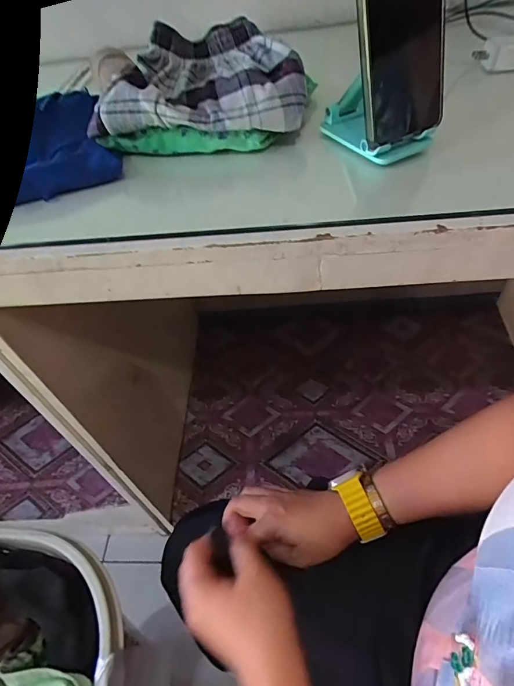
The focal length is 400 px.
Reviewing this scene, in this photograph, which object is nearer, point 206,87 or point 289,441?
point 206,87

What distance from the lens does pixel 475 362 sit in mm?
1112

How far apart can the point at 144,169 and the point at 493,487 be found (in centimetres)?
47.0

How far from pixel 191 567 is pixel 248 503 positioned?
0.114 metres

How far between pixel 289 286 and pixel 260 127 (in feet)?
0.577

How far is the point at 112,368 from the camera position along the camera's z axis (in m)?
0.673

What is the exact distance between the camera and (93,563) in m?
0.410

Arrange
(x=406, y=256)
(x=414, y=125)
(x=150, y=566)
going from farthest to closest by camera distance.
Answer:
(x=414, y=125), (x=150, y=566), (x=406, y=256)

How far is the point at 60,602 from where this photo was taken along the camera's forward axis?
38.4cm

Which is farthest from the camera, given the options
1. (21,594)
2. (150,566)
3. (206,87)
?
(150,566)

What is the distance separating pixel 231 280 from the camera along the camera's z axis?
0.361 metres

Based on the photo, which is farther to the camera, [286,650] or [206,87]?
[206,87]

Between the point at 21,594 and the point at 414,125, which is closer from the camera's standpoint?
the point at 21,594

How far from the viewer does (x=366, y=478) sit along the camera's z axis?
0.405 metres

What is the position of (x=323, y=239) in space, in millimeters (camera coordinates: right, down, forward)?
(54, -84, 326)

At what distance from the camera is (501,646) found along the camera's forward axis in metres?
0.160

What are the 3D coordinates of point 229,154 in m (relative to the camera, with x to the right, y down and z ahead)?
(-0.029, -0.201, 0.427)

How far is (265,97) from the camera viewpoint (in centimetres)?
39.7

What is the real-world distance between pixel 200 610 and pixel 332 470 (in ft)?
2.280

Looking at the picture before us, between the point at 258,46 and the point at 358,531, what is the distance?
1.724 feet

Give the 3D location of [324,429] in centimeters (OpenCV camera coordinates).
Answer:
(17.4, 22.2, 103.1)

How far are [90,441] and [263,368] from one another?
681 mm

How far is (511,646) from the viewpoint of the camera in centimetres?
15.6
